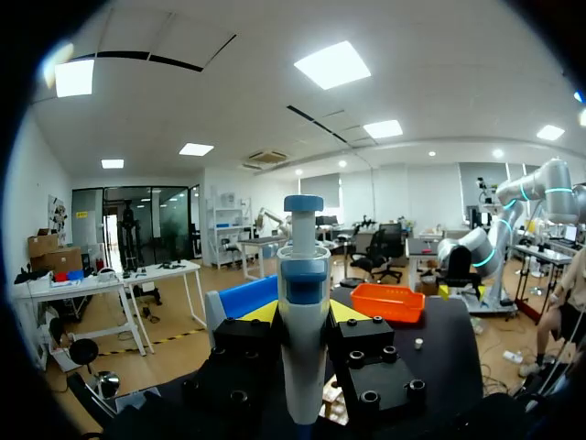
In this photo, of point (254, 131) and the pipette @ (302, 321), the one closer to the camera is the pipette @ (302, 321).
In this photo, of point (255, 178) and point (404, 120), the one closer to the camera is point (404, 120).
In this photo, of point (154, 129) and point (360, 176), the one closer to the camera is point (154, 129).
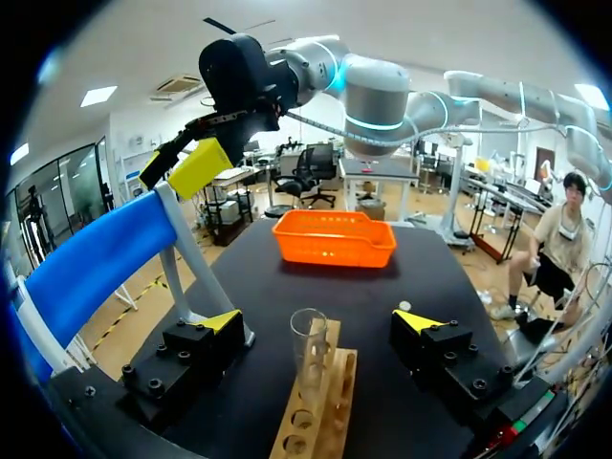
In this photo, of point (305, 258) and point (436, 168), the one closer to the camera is point (305, 258).
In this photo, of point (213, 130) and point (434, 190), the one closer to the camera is point (213, 130).
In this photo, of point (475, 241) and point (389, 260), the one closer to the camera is point (389, 260).
